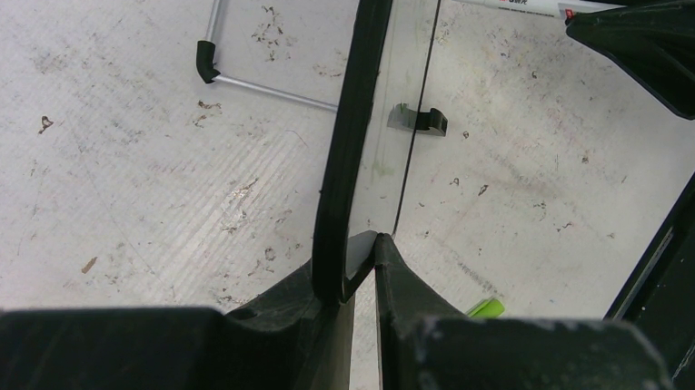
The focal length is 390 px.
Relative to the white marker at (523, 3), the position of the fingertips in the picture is lower.
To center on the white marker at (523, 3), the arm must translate right.
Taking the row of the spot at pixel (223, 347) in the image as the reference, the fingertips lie above it.
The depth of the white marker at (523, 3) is 21.1cm.
